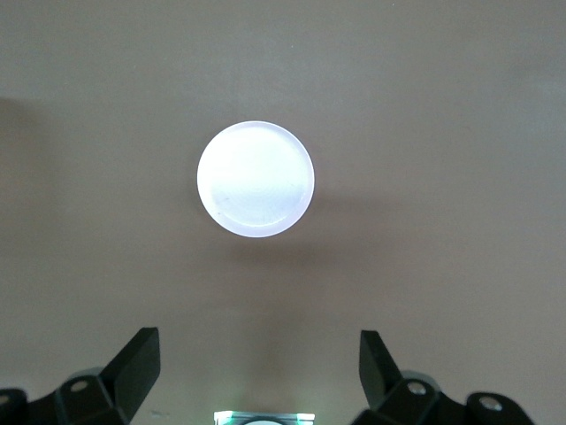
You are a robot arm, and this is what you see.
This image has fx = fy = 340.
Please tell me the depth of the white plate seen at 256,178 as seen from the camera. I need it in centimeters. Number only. 54.9
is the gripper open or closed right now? open
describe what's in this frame A bright white disc sits on a plain grey-brown surface, with two black gripper fingers and part of a shiny teal-and-white object at the bottom edge.
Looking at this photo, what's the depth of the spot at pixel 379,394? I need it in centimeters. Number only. 11.9
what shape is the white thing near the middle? round, like a disc
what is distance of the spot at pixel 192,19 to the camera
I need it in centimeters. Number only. 50.2
